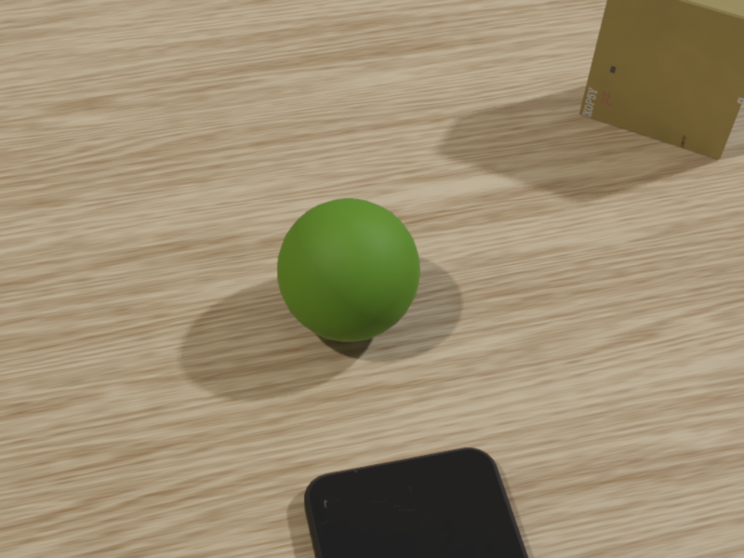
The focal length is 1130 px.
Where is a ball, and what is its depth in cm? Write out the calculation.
Location: (348, 270)
Opposite edges: (277, 269), (419, 269)
Apparent size = 419 - 277 = 142 px
Actual size ≈ 5.5 cm
Distance from the camera = focal length · actual size / apparent size = 1130 · 5.5 / 142 = 43.8 cm
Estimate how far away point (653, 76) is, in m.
0.516
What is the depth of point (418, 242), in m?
0.495
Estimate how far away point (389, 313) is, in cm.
43.0
